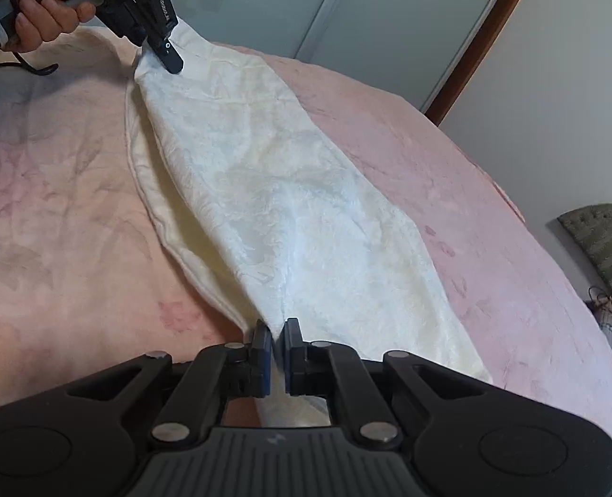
- Depth to point x=518, y=166, please. Use inches. Format: JSON
- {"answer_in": 49.7}
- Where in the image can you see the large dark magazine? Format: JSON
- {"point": null}
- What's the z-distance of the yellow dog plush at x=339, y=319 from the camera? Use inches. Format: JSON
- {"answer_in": null}
- Find a pink bed cover. Give the pixel, then the depth in inches. Format: JSON
- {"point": [42, 212], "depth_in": 7.4}
